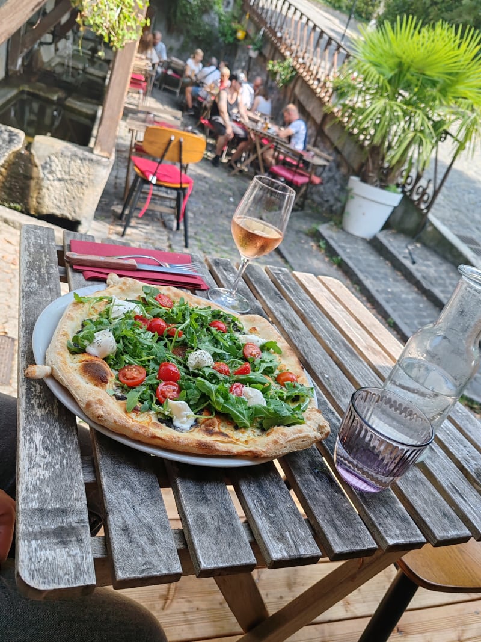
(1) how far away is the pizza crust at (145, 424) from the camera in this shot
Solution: approximately 33.0 inches
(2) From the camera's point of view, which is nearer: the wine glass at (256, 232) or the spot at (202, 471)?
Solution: the spot at (202, 471)
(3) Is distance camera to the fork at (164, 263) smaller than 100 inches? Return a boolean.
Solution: true
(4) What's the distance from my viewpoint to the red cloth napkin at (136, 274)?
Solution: approximately 43.3 inches
